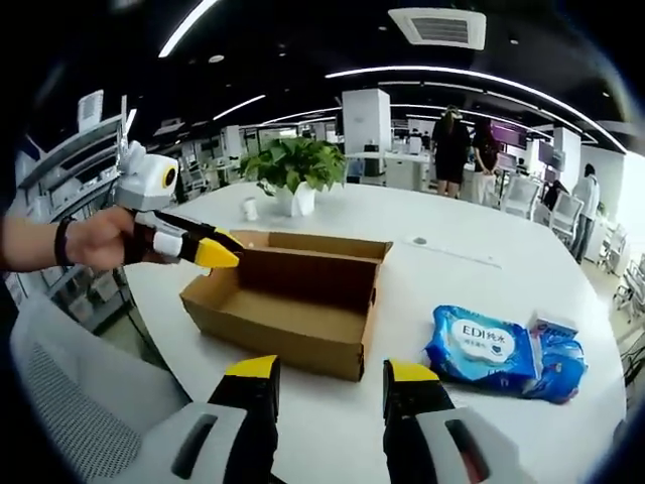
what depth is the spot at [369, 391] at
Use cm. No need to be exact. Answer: It's roughly 23 cm from the lens.
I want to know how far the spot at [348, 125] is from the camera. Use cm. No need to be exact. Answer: It's roughly 492 cm from the lens.
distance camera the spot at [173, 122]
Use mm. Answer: Its depth is about 3682 mm.
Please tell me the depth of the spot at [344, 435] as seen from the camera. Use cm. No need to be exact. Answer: It's 18 cm away.
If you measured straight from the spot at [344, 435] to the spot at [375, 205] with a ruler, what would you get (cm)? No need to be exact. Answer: They're about 80 cm apart.
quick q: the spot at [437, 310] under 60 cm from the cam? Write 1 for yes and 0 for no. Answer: 1
